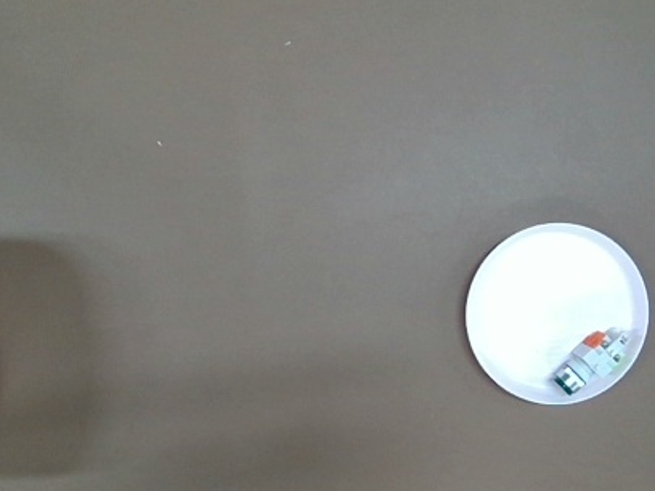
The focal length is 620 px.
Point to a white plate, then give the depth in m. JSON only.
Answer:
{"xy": [540, 286], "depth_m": 0.625}

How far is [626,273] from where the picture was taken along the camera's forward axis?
24.16 inches

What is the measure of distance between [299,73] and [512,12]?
8.86 inches

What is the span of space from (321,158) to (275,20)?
0.485 feet

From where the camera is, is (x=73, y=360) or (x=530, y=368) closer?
(x=530, y=368)

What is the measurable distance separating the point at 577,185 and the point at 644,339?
0.573 feet

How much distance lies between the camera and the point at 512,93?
2.086 ft

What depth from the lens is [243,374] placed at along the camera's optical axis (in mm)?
653

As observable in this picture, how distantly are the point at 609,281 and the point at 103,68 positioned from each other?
566mm

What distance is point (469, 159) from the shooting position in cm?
63.8

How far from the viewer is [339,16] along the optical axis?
2.140ft

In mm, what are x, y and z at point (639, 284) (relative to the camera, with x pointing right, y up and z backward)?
(316, -39, -608)

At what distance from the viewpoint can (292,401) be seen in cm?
64.8

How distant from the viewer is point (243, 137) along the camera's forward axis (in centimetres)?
65.8

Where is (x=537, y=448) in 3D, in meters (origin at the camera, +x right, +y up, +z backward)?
(0.220, -0.213, -0.625)

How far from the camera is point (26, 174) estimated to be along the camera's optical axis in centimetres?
67.7
